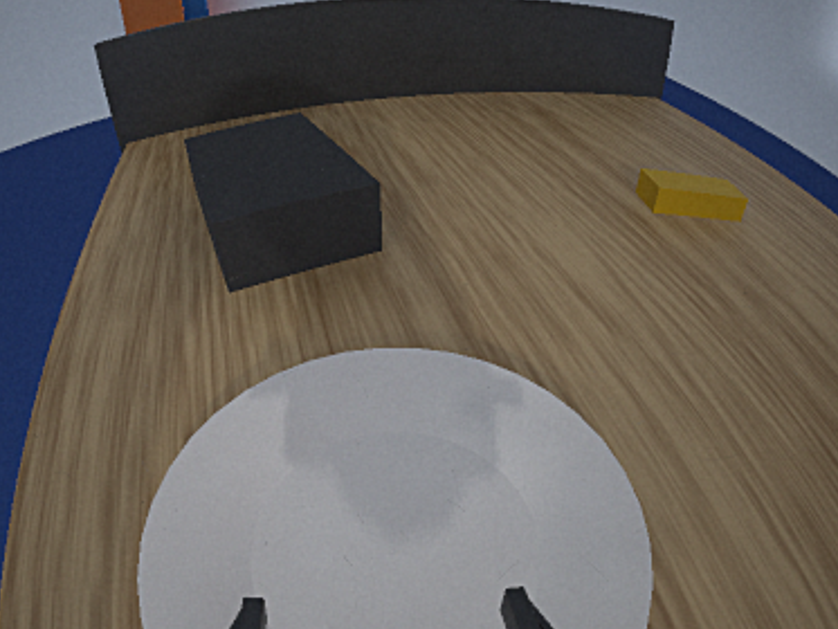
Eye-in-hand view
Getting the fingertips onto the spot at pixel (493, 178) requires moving 0.138 m to the right, 0.103 m up and 0.398 m forward.
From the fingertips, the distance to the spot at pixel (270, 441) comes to 0.135 m.
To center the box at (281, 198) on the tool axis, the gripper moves 0.047 m to the left and 0.088 m up.
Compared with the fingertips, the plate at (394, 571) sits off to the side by 0.010 m to the right.
